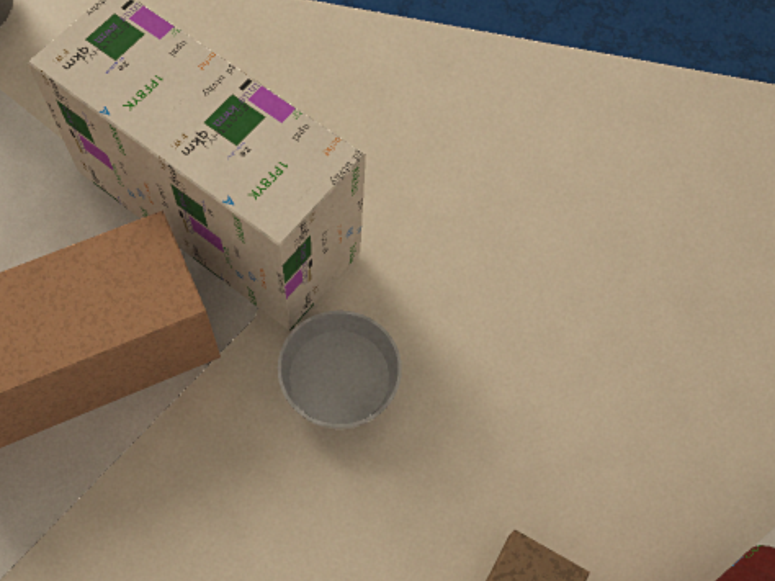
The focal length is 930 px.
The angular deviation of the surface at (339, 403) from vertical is 90°.
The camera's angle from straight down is 25°.
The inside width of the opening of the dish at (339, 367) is 5.2 cm.
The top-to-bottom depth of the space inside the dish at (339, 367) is 1.3 cm.
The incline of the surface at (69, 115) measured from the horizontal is 90°.
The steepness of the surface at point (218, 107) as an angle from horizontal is 0°.
